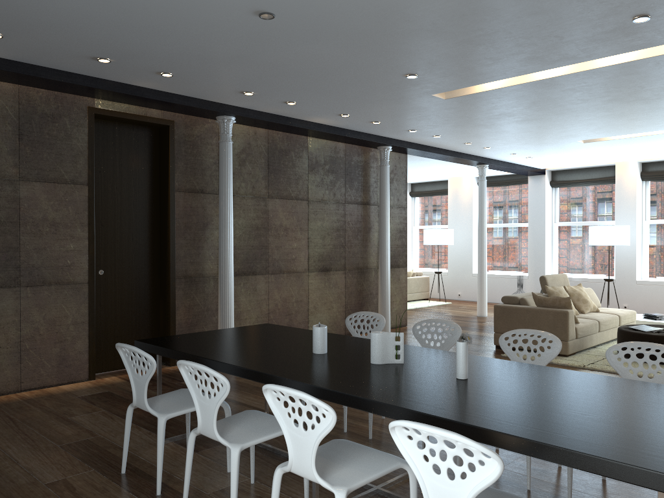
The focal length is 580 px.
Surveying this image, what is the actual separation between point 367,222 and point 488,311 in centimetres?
422

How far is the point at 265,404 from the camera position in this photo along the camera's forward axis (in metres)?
4.72

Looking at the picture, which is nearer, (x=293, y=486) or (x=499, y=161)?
(x=293, y=486)

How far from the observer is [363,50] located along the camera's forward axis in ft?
15.5

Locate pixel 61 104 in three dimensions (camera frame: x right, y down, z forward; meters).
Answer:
(-2.67, -1.43, 5.69)

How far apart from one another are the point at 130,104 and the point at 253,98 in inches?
51.4

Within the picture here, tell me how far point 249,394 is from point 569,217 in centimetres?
954

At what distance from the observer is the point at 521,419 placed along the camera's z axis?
87.5 inches

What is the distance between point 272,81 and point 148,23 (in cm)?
167

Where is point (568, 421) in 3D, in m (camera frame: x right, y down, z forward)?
(0.90, 0.66, 2.20)

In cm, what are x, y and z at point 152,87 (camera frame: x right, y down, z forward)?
(-182, -164, 584)

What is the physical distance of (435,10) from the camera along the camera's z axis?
3920 mm

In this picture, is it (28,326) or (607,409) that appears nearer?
(607,409)

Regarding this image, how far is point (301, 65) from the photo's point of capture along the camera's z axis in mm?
5137

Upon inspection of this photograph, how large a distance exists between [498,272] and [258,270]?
26.1 feet

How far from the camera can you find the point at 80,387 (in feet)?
18.5

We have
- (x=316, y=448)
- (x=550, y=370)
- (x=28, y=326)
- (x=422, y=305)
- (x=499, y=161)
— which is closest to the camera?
(x=316, y=448)

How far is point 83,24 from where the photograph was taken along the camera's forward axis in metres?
4.17

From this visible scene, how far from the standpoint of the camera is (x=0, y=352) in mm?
5315

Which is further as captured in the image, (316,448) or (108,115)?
(108,115)

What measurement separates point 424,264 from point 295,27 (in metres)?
11.5

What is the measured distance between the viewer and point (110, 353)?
6300 millimetres

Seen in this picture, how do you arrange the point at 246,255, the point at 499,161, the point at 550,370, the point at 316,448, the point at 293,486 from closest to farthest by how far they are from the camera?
1. the point at 316,448
2. the point at 550,370
3. the point at 293,486
4. the point at 246,255
5. the point at 499,161
